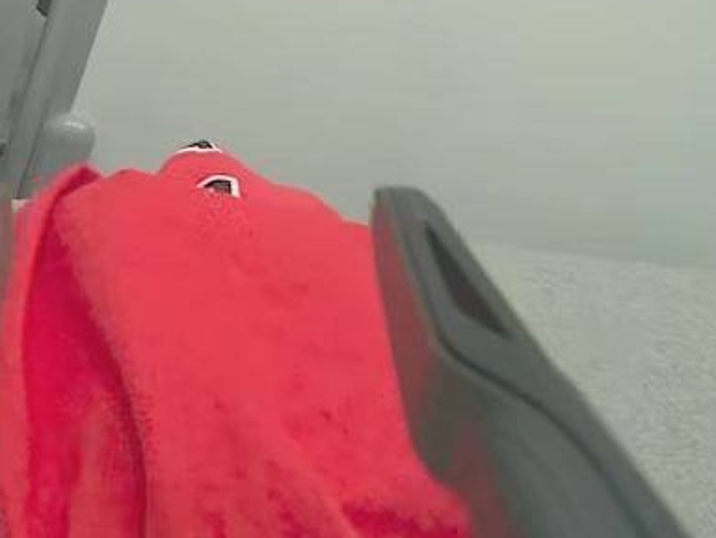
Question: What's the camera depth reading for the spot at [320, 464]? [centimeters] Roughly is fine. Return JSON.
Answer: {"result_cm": 20}

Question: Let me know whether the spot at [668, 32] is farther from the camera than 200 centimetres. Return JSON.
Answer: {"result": false}

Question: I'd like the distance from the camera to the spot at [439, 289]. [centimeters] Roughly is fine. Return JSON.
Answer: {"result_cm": 10}

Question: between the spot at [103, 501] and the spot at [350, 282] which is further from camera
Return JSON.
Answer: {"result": "spot at [350, 282]"}

